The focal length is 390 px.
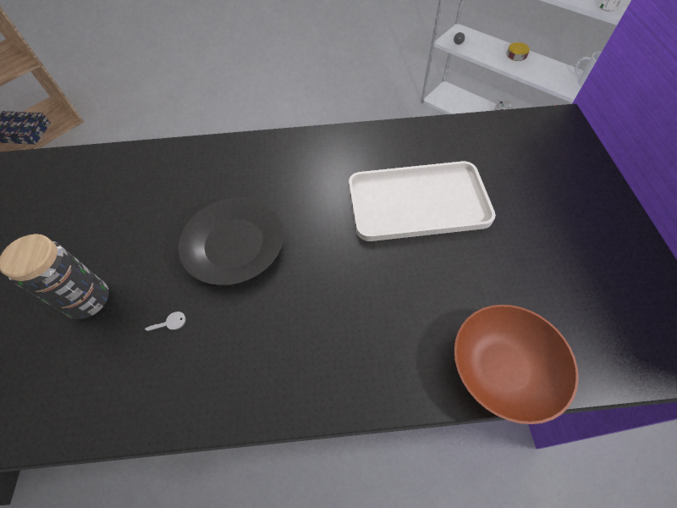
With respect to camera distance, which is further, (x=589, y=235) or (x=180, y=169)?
(x=180, y=169)

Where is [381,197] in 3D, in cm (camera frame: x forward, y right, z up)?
(68.7, 7.6, 10.0)

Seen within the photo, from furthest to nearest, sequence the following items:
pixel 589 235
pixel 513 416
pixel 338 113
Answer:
pixel 338 113 > pixel 589 235 > pixel 513 416

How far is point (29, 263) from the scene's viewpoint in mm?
474

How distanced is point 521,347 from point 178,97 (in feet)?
6.744

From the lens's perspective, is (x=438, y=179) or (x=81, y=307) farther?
(x=438, y=179)

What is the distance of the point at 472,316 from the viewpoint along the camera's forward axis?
0.527m

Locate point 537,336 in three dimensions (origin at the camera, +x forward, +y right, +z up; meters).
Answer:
(0.530, 0.274, -0.114)

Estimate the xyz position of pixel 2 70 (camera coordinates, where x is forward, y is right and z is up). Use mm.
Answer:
(1635, -1425, 778)

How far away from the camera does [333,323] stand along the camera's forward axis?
56.9 centimetres

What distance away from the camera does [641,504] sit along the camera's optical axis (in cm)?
104.2

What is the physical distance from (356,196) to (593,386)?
452mm

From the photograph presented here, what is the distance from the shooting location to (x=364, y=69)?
2.092m

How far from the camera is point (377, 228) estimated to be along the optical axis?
0.653 meters

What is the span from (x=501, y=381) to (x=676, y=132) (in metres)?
0.471

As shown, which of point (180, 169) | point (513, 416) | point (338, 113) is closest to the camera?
point (513, 416)

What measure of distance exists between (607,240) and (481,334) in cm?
28.7

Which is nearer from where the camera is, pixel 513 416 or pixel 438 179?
pixel 513 416

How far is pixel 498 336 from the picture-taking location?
1.793 ft

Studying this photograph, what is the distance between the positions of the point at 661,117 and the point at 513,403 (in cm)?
51.5

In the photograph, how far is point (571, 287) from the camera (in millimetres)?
589

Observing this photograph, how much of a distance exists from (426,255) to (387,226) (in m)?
0.083

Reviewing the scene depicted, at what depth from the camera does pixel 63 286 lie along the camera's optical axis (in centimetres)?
51.3
